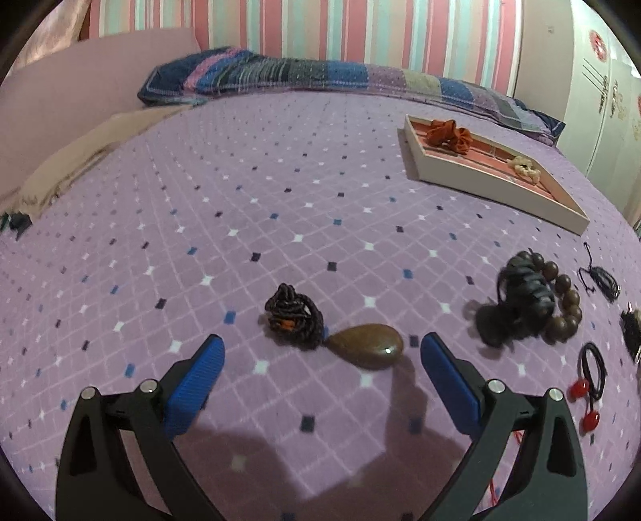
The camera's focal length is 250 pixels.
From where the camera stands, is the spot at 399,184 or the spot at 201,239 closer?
The spot at 201,239
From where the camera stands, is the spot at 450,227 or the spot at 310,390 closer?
The spot at 310,390
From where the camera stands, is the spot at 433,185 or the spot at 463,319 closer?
The spot at 463,319
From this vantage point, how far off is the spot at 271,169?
27.8 cm
